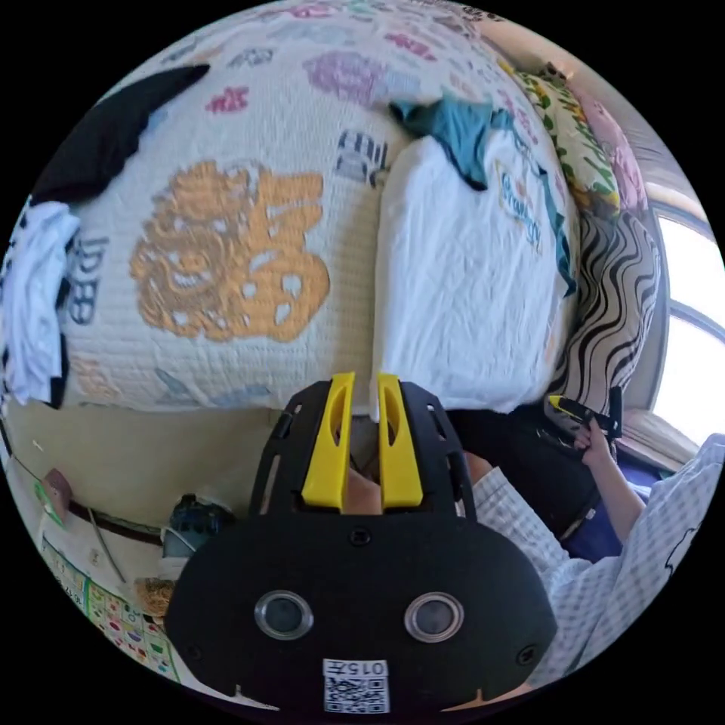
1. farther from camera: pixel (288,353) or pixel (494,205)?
pixel (494,205)
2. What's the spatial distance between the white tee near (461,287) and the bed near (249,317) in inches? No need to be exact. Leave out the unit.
11
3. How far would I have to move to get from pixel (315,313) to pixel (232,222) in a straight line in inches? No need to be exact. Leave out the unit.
5
